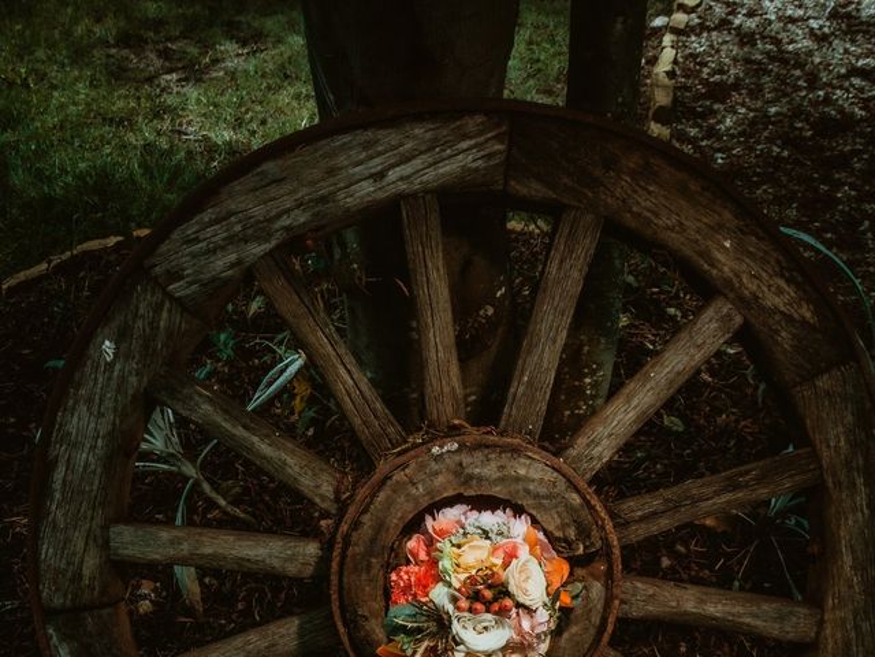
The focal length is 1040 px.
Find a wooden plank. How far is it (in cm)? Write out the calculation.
Pixel: (324, 193)
Endpoints: (149, 264), (505, 122)
Span in pixels = sqrt((505 - 149)**2 + (264 - 122)**2) = 383 px
Real span ~ 42.7 cm
Distance = focal length * real span / span in pixels = 1040 * 42.7 / 383 = 115.9 cm
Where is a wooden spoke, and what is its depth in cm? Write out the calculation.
Pixel: (434, 310)
Endpoints: (417, 197), (445, 424)
Span in pixels = sqrt((445 - 417)**2 + (424 - 197)**2) = 229 px
Real span ~ 26.4 cm
Distance = focal length * real span / span in pixels = 1040 * 26.4 / 229 = 119.9 cm
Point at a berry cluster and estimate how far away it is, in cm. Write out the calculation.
Pixel: (486, 594)
Endpoints: (457, 590), (512, 598)
Span in pixels = sqrt((512 - 457)**2 + (598 - 590)**2) = 56 px
Real span ~ 5.7 cm
Distance = focal length * real span / span in pixels = 1040 * 5.7 / 56 = 105.9 cm
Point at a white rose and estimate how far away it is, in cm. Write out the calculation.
Pixel: (480, 633)
Endpoints: (453, 630), (512, 635)
Span in pixels = sqrt((512 - 453)**2 + (635 - 630)**2) = 59 px
Real span ~ 6.0 cm
Distance = focal length * real span / span in pixels = 1040 * 6.0 / 59 = 105.8 cm
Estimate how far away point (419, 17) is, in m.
1.202
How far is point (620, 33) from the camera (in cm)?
142.0
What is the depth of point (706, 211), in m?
1.182
